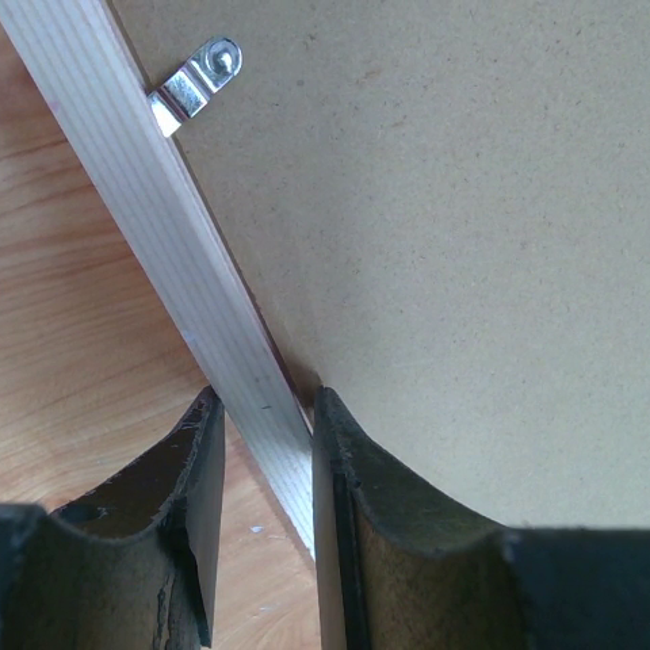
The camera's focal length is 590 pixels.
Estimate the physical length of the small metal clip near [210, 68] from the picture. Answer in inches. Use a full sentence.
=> From one end to the other, the small metal clip near [210, 68] is roughly 0.8 inches.
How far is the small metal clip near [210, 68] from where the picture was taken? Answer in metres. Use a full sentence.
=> The distance between the lens and the small metal clip near [210, 68] is 0.113 metres.
